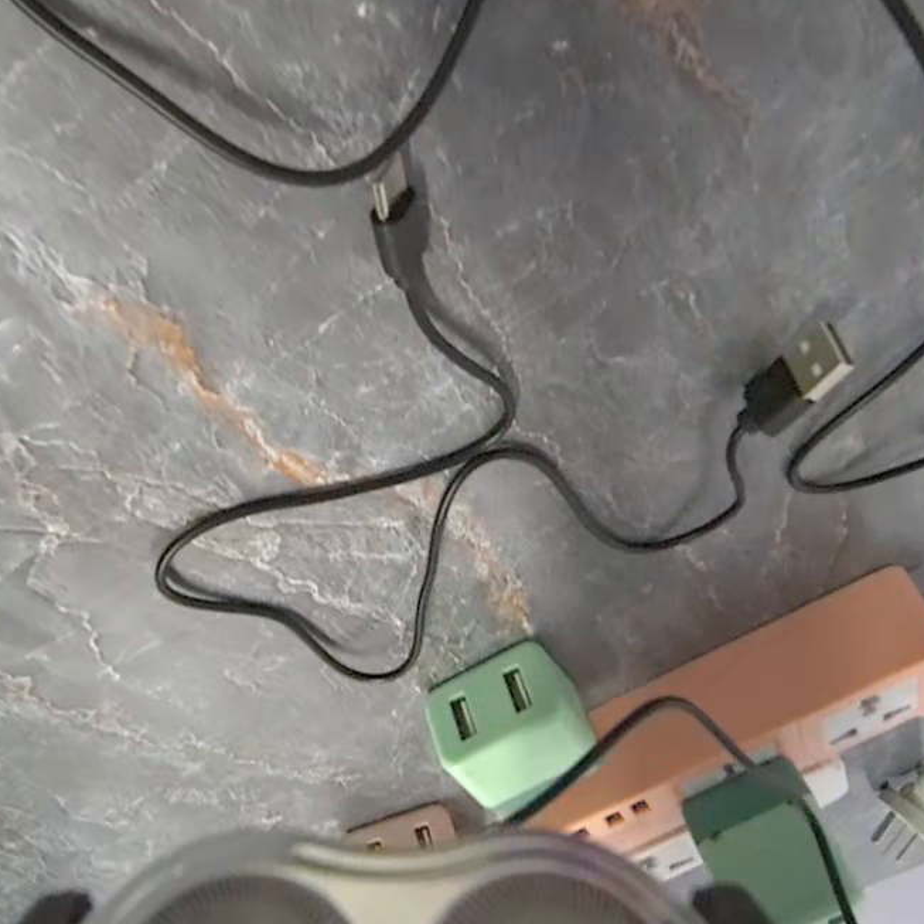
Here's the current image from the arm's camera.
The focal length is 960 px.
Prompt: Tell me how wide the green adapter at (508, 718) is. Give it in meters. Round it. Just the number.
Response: 0.04

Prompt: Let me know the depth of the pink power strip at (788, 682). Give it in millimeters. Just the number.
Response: 314

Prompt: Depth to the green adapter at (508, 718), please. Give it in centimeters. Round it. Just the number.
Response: 28

